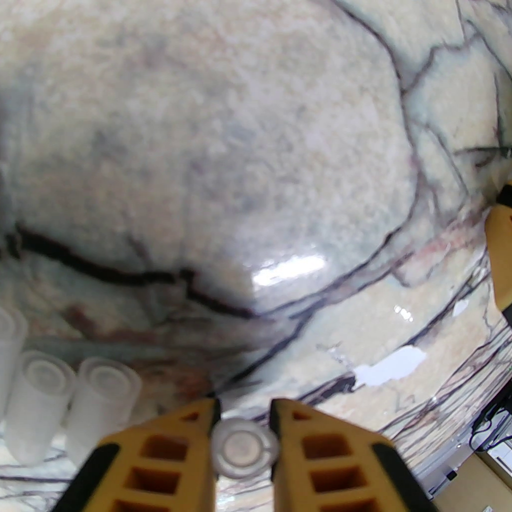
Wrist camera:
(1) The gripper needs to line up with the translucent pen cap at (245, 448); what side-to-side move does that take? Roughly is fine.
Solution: right: 4 millimetres
